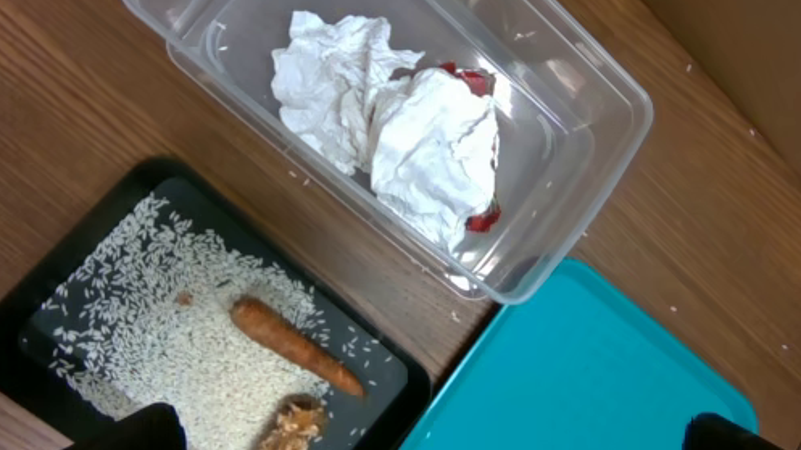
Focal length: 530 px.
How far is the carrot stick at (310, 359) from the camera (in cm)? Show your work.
Physical size ≈ 12.2 cm
Edge pixels: (234, 304), (362, 396)
Apparent size = √((362 − 234)² + (396 − 304)²) = 158 px
Distance from the camera = focal length × physical size / apparent size = 530 × 12.2 / 158 = 40.9 cm
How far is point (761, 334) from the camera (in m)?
0.530
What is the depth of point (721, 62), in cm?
48.8
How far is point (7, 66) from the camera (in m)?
0.363
